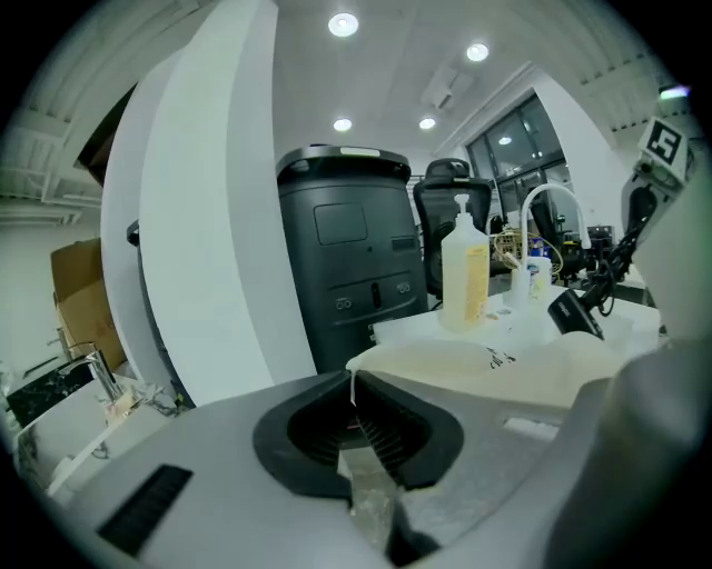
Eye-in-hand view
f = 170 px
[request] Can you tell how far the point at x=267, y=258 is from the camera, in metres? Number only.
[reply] 0.289
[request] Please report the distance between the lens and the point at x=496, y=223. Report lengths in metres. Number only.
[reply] 4.027
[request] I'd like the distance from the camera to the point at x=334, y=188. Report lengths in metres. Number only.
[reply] 0.479
